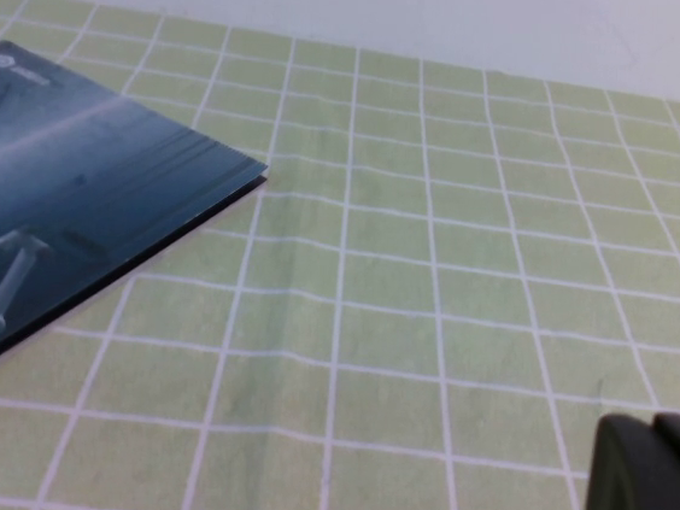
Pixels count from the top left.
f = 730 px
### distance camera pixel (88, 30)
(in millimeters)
Somewhere near 521 millimeters.

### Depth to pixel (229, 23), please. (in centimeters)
Close to 56.6 centimeters.

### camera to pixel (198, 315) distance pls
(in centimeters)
I'd say 32.7 centimeters.

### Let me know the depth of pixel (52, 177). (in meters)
I'd say 0.377 meters.

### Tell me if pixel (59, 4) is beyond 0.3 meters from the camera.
Yes

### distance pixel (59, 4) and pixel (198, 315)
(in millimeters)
approx 332 millimeters

